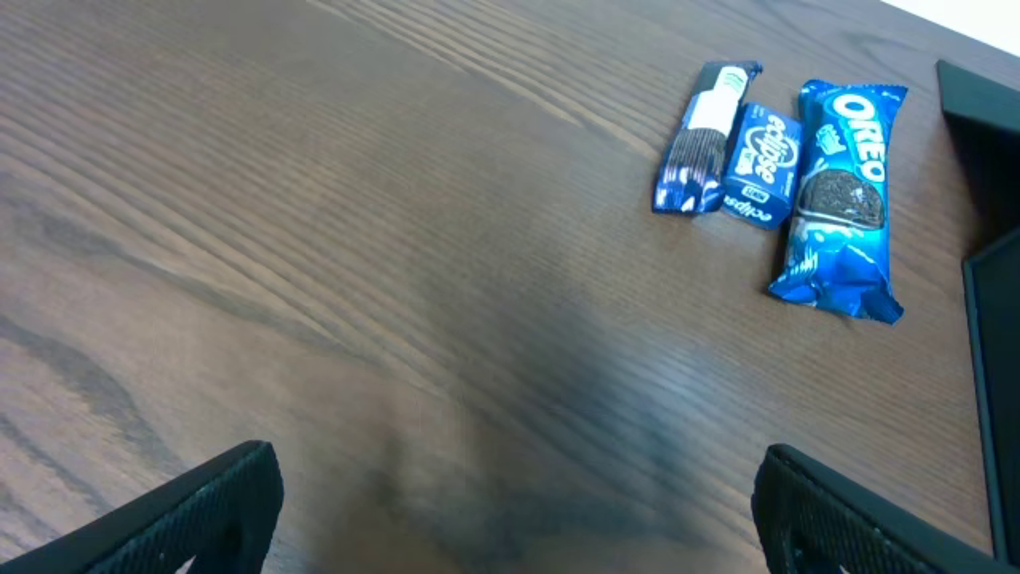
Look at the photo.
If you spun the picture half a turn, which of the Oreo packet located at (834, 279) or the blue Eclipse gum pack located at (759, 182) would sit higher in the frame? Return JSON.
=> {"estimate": "the Oreo packet"}
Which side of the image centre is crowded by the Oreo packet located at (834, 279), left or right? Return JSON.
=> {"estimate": "right"}
